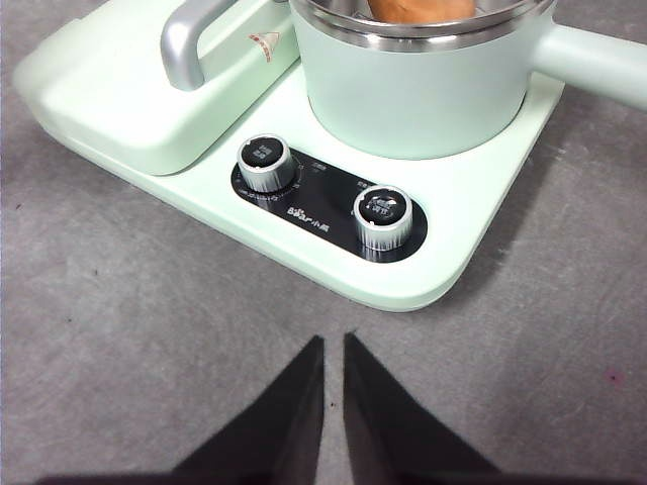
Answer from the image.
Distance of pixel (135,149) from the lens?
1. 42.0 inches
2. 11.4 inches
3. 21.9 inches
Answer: 2
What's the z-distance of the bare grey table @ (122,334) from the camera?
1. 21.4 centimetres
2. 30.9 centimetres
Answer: 2
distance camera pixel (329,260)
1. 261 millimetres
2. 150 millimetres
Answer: 1
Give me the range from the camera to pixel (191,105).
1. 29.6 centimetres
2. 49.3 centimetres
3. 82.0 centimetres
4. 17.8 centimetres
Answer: 1
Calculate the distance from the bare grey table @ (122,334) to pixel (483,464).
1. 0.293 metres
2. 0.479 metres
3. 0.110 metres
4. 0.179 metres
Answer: 1
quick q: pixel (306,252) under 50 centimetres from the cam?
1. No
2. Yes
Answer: 2
